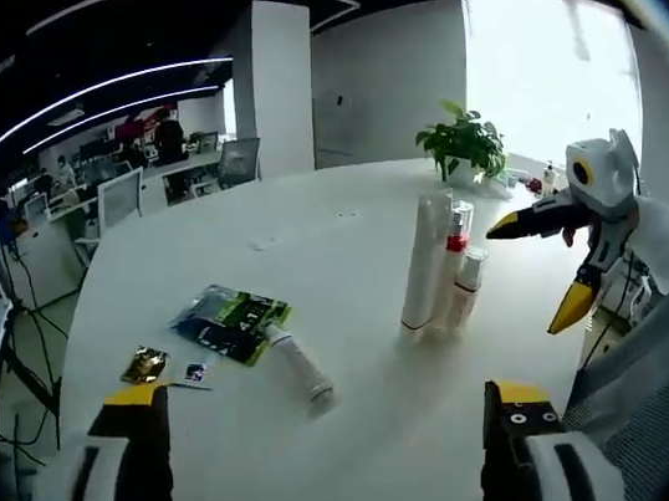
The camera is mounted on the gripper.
[request] What's the camera depth reading for the potted plant located at [463, 143]? Reply in plain English.
[reply] The estimated depth of the potted plant located at [463, 143] from the camera is 88.5 cm.
[request] If you measured from the camera, would the small gold sachet located at [144, 364] or the bare white table located at [361, 465] be closer? Reply in plain English.
[reply] Between the small gold sachet located at [144, 364] and the bare white table located at [361, 465], the one more in the foreground is the bare white table.
[request] What is the distance between the camera and the green-and-black packet located at [229, 322]? Reply in plain English.
[reply] The green-and-black packet located at [229, 322] is at a depth of 33.1 cm.
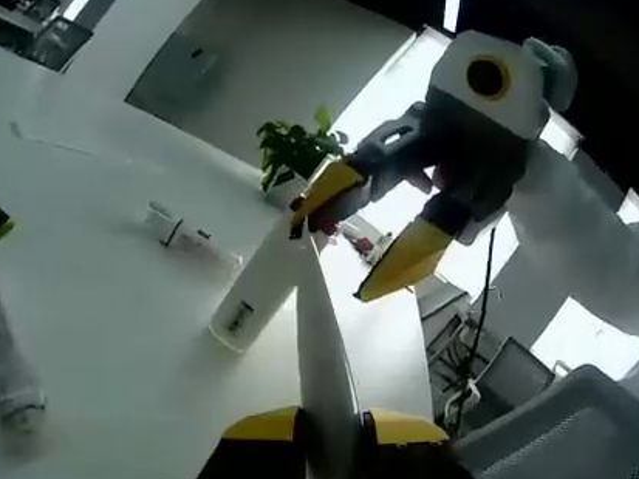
[request] What's the camera depth reading for point [164, 104]? Reply in plain English.
[reply] The estimated depth of point [164, 104] from the camera is 301.6 cm.
[request] If you measured from the camera, would the white squeeze tube located at [330, 416] or the round white table located at [132, 400] be closer? Reply in plain English.
[reply] Between the white squeeze tube located at [330, 416] and the round white table located at [132, 400], the one more in the foreground is the white squeeze tube.
[request] What is the distance between the camera and point [570, 445]? Reply in plain English.
[reply] Point [570, 445] is at a depth of 18.9 cm.
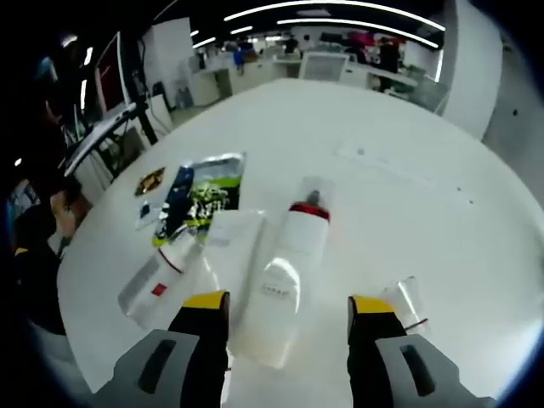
[request] What's the camera depth reading for the flat white tube located at [238, 246]? Reply in plain English.
[reply] The estimated depth of the flat white tube located at [238, 246] from the camera is 15.9 cm.
[request] If you measured from the camera, would the small gold packet located at [150, 180] or point [390, 221] be closer? Reply in plain English.
[reply] Between the small gold packet located at [150, 180] and point [390, 221], the one more in the foreground is point [390, 221].
[request] What is the distance between the camera and point [243, 235]? Reply in plain English.
[reply] Point [243, 235] is at a depth of 17.0 cm.
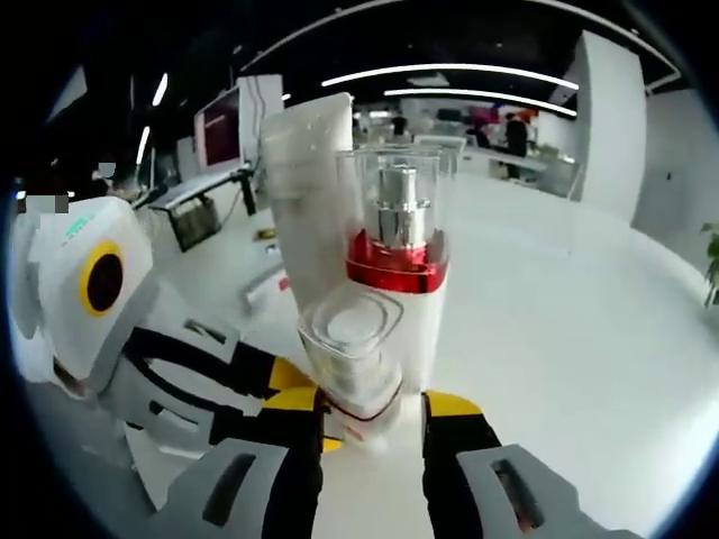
[request] What's the camera depth reading for the tube located at [309, 191]? Reply in plain English.
[reply] The estimated depth of the tube located at [309, 191] from the camera is 9.3 cm.
[request] If you measured from the camera, would the pump bottle located at [399, 253] or point [218, 182] be closer? Reply in plain English.
[reply] Between the pump bottle located at [399, 253] and point [218, 182], the one more in the foreground is the pump bottle located at [399, 253].
[request] What is the distance between the camera and point [489, 384]? Reply in plain English.
[reply] Point [489, 384] is at a depth of 16.5 cm.
